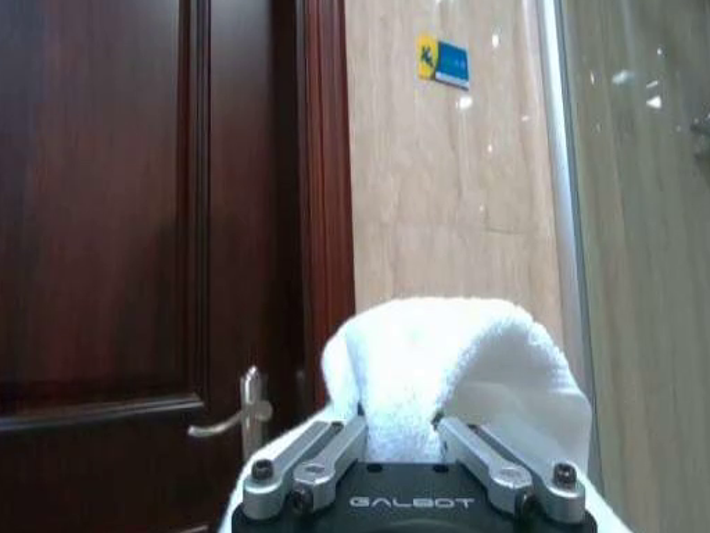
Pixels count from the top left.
[request] Guess how far the towel near (447, 361) is from the lens.
[a] 9.6 cm
[b] 20.0 cm
[c] 28.9 cm
[d] 13.9 cm
[reply] b
[request] For my depth test, please say which of the spot at pixel (504, 253) and the spot at pixel (240, 243) is the farther object.
[a] the spot at pixel (240, 243)
[b] the spot at pixel (504, 253)
[reply] b
[request] What's the distance to the spot at pixel (83, 442) from the camera position?
[a] 61.6 cm
[b] 94.0 cm
[c] 40.4 cm
[d] 26.5 cm
[reply] a
[request] Is the spot at pixel (526, 156) more than 40 cm from where the picture was taken?
[a] No
[b] Yes
[reply] b
[request] Distance between the towel near (447, 361) and the spot at pixel (504, 253) please
[a] 45.2 cm
[b] 75.0 cm
[reply] b
[request] From the viewpoint of this shot, is the spot at pixel (445, 468) under 20 cm away?
[a] No
[b] Yes
[reply] b
